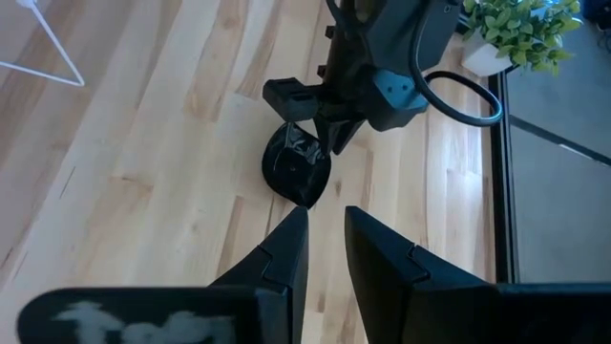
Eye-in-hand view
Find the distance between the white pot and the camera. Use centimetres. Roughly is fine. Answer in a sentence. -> Its depth is about 54 cm.
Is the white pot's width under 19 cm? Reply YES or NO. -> YES.
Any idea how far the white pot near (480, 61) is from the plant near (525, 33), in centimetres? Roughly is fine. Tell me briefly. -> 8 cm or so.
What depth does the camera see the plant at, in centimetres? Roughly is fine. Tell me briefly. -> Close to 46 cm.
